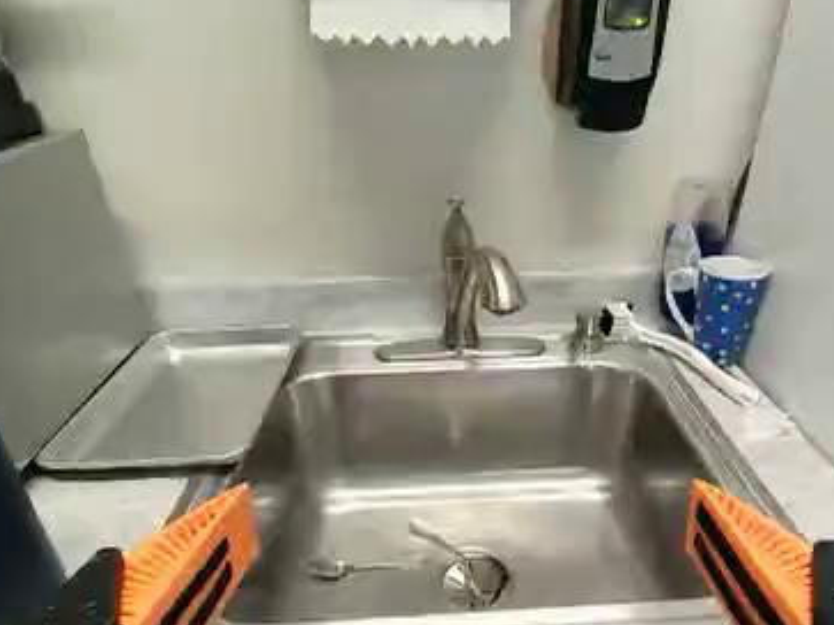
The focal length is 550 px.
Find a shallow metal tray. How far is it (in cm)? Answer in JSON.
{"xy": [182, 405], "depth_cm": 73.4}
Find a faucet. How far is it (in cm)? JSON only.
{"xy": [479, 269], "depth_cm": 62.7}
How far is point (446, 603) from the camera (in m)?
0.72
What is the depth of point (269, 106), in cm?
76.1
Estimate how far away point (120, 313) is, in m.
0.78
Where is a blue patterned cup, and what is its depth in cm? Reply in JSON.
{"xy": [734, 281], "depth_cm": 73.7}
